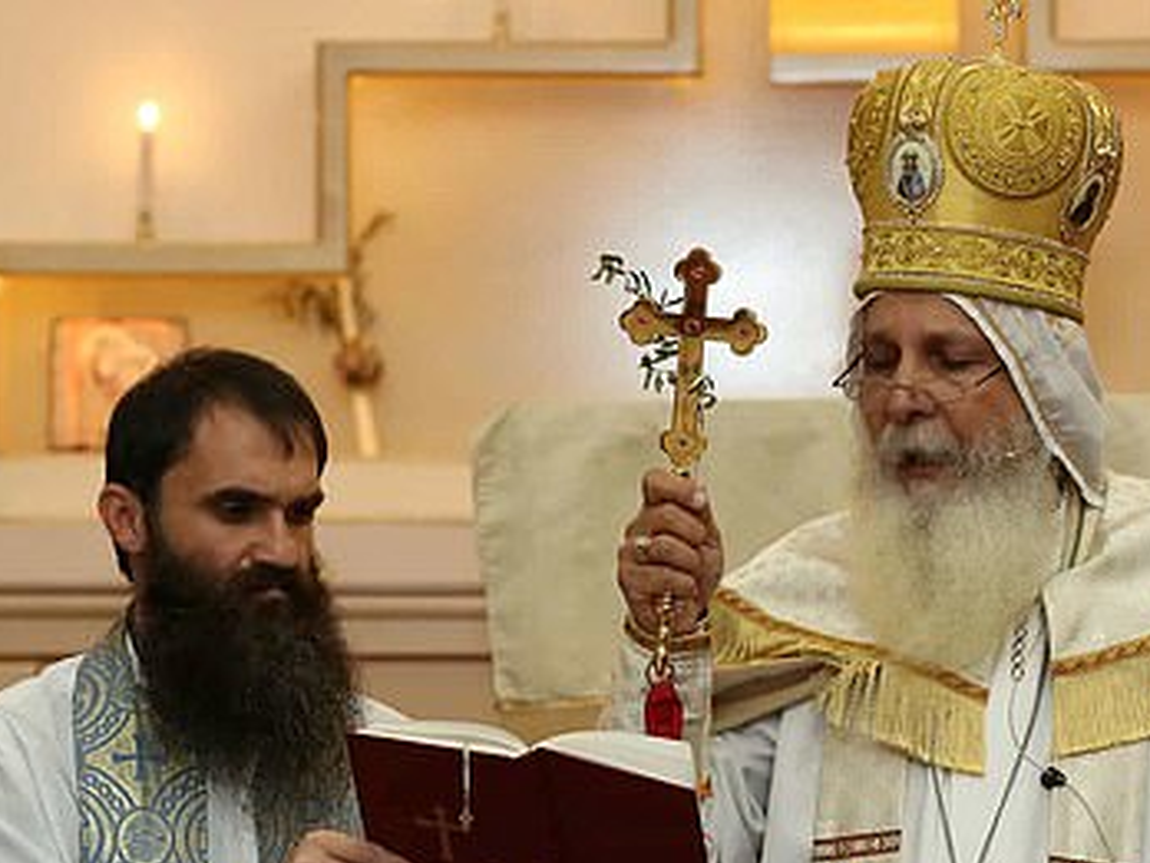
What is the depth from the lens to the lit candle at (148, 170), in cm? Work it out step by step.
Edges: (148, 100), (146, 242)
Physical size parallel to the image plane ≈ 31.5 cm
Size in the image = √((148 − 146)² + (242 − 100)²) = 142 px
Focal length ≈ 3380 px
Depth = focal length × physical size / size in the image = 3380 × 31.5 / 142 = 749.8 cm
